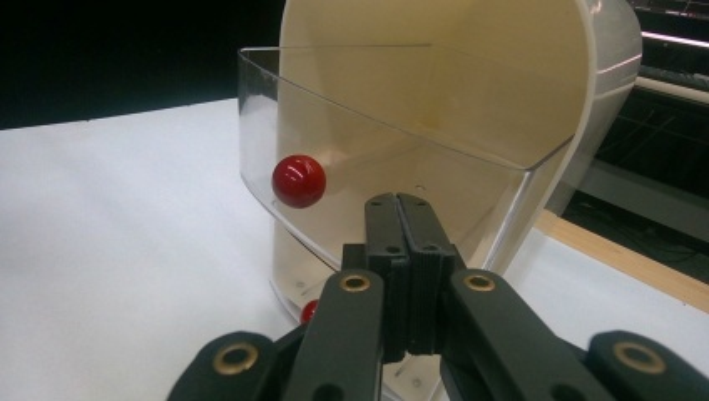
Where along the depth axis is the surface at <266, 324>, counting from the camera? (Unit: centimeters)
The surface at <266, 324> sits about 23 cm away.
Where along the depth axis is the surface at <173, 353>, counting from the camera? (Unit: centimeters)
The surface at <173, 353> sits about 20 cm away.
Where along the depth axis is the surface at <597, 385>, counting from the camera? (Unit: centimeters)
The surface at <597, 385> sits about 5 cm away.
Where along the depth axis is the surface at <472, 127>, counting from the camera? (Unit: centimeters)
The surface at <472, 127> sits about 27 cm away.
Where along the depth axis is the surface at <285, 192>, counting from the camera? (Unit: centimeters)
The surface at <285, 192> sits about 12 cm away.
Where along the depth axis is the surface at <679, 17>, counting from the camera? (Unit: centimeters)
The surface at <679, 17> sits about 118 cm away.
